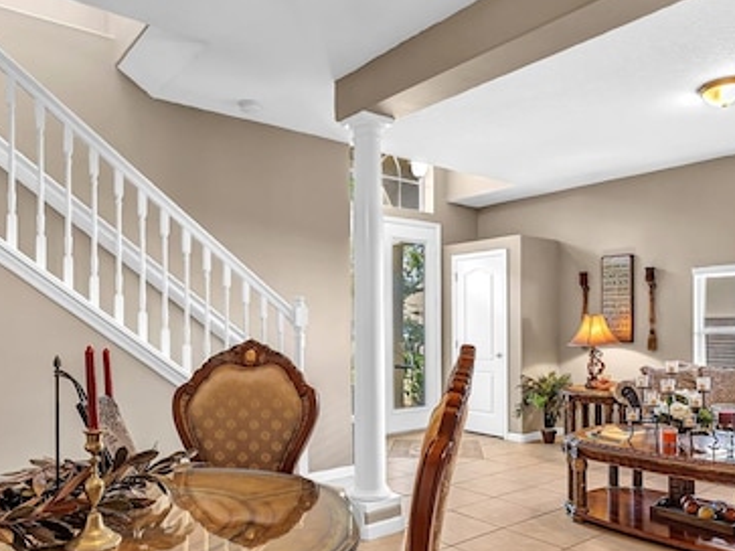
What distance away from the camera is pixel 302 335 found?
420 centimetres

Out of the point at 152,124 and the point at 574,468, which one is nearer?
the point at 574,468

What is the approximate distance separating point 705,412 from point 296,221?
3279 millimetres

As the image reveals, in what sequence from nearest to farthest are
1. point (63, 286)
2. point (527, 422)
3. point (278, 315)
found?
point (63, 286)
point (278, 315)
point (527, 422)

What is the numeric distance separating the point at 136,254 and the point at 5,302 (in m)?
0.98

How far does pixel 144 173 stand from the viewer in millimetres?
4441

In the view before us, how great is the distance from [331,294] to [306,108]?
1528mm

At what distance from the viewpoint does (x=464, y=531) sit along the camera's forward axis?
11.4ft

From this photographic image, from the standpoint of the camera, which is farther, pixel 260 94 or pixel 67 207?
pixel 260 94

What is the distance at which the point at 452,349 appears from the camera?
6950 millimetres

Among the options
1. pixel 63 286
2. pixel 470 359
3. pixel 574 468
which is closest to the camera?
pixel 470 359

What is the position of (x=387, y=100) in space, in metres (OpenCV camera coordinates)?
(0.12, -0.95, 3.40)

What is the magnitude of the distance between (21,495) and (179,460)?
39cm

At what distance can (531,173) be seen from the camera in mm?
5943

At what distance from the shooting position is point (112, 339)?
3235mm

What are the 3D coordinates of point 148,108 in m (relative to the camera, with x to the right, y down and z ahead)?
(-1.55, -1.17, 4.47)

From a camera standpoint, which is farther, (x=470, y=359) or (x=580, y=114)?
(x=580, y=114)

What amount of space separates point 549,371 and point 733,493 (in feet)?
7.98

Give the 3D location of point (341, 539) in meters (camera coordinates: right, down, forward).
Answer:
(-0.06, 0.61, 1.34)

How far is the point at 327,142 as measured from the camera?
5.22 metres

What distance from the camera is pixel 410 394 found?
22.3 ft

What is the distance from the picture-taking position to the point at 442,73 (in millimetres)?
3063

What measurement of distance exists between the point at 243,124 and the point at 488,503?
133 inches
